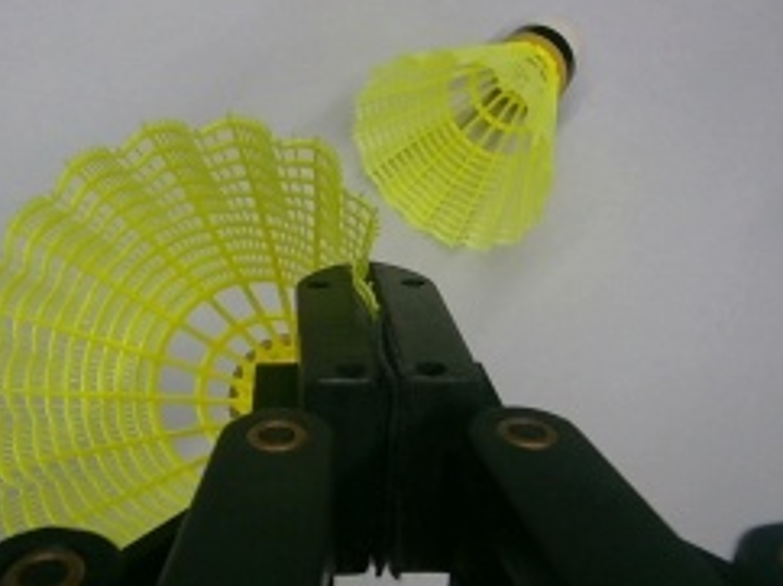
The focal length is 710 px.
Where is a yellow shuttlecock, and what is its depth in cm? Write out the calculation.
Pixel: (461, 101)
Edges: (367, 171), (556, 125)
Size in pixels = sqrt((556 - 367)**2 + (171 - 125)**2) = 195 px
Actual size ~ 6.0 cm
Depth = focal length * actual size / size in pixels = 710 * 6.0 / 195 = 21.8 cm
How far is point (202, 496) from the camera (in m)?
0.070
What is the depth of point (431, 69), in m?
0.212
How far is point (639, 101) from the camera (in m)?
0.255
